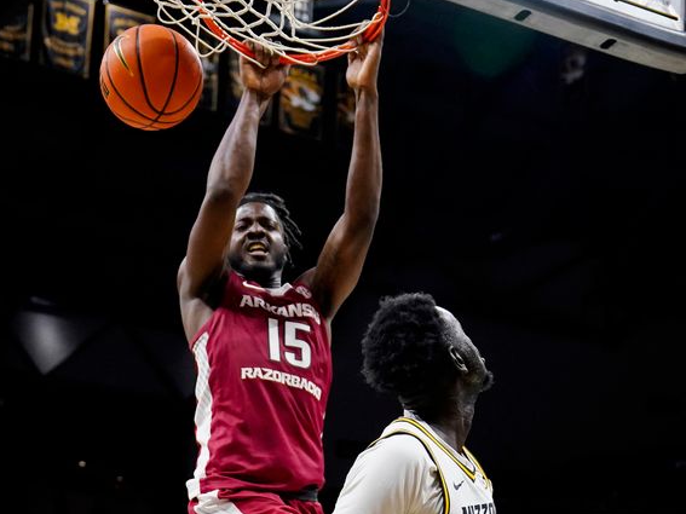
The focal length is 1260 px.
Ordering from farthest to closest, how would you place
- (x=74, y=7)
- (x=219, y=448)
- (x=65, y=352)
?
(x=65, y=352)
(x=74, y=7)
(x=219, y=448)

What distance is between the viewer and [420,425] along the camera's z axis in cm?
267

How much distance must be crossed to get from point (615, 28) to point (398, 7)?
890cm

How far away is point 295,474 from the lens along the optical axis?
3384 millimetres

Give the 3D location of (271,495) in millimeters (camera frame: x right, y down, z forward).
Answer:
(-189, 632, 3337)

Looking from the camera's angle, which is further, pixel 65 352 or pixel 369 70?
pixel 65 352

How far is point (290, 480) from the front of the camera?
338 centimetres

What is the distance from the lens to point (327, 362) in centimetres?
372

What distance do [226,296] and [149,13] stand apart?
10053mm

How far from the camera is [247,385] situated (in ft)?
11.3

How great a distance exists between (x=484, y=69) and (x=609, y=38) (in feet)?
32.7

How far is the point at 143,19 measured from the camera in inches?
502

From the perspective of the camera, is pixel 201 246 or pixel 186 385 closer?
pixel 201 246

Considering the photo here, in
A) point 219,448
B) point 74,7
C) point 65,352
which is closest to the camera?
point 219,448

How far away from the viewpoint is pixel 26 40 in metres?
12.4

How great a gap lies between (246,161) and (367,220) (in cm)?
45

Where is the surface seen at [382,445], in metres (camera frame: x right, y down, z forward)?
(0.08, 0.38, 2.56)

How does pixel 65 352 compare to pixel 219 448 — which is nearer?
pixel 219 448

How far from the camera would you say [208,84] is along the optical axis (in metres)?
12.9

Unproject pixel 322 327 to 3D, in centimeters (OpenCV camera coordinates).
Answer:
(-6, 21, 377)

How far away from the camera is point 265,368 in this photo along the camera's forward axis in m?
3.49

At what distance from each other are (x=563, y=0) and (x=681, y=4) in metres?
0.48

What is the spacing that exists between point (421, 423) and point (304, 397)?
89 cm
